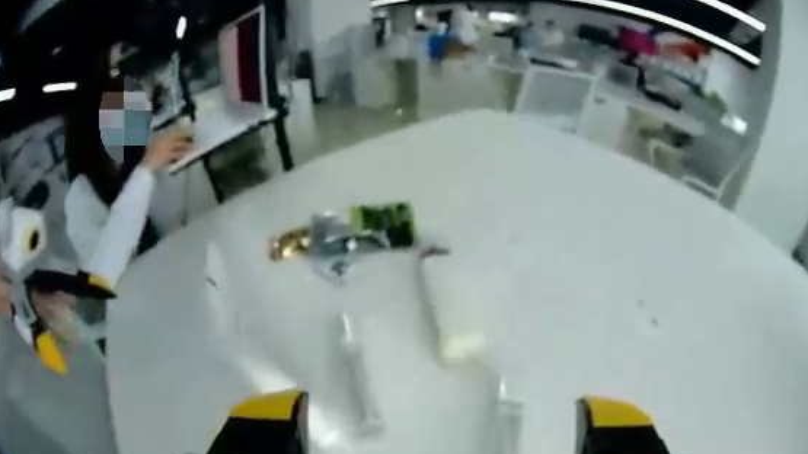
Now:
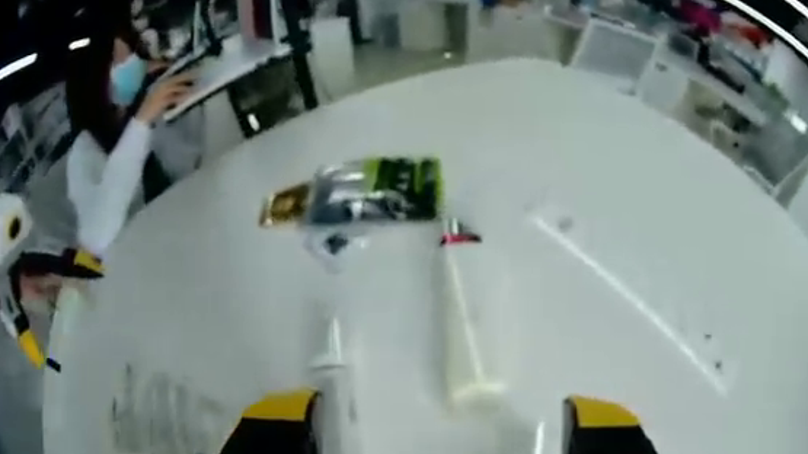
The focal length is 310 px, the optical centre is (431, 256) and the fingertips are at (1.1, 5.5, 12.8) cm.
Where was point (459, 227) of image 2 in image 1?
[431, 247]
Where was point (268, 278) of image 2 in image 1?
[286, 297]
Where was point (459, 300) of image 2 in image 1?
[439, 293]
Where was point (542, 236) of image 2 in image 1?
[509, 252]
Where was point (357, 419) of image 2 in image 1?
[375, 383]
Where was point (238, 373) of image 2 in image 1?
[267, 367]
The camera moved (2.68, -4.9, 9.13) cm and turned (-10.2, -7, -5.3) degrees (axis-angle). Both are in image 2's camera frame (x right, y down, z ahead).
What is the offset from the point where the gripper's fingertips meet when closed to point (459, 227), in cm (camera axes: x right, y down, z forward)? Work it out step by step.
In image 1: (431, 247)
Lens distortion: small
Corrected for the turn = (431, 247) rotated by (10.2, 7, 5.3) degrees = (473, 192)
Parallax in y = 192 − 227 = -35 px
Pixels from centre = 192 − 256 = -64 px
Depth = (focal length × move down − pixels from centre × move ahead) ÷ parallax = (310 × (-4.9) − (-64) × 9.13) ÷ (-35) = (-1519 − (-584.32)) ÷ (-35) = -934.68 ÷ (-35) = 26.7 cm
Right of the camera = (x − centre x) × depth ÷ focal length = (459 − 431) × 26.7 ÷ 310 = 2.4 cm
Down from the camera = (y − centre y) × depth ÷ focal length = (227 − 256) × 26.7 ÷ 310 = -2.5 cm
Offset = (right, down, depth) − fingertips = (2.4, -2.5, 26.7) − (1.1, 5.5, 12.8) = (1.3, -8.0, 13.9) cm
Is that point where the fingertips would close? no
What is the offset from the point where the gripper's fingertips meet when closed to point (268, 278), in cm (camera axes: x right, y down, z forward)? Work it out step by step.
In image 1: (286, 297)
Lens distortion: large, but it has little effect on this depth
Corrected for the turn = (286, 297) rotated by (10.2, 7, 5.3) degrees = (330, 230)
Parallax in x = 330 − 268 = 62 px
Pixels from centre = 330 − 431 = -101 px
Depth = (focal length × move right − pixels from centre × move ahead) ÷ parallax = (310 × 2.68 − (-101) × 9.13) ÷ 62 = (830.8 − (-922.13)) ÷ 62 = 1752.93 ÷ 62 = 28.3 cm
Right of the camera ≈ -16.6 cm
Down from the camera ≈ 2.3 cm
Offset = (right, down, depth) − fingertips = (-16.6, 2.3, 28.3) − (1.1, 5.5, 12.8) = (-17.7, -3.2, 15.5) cm
Is that point where the fingertips would close? no
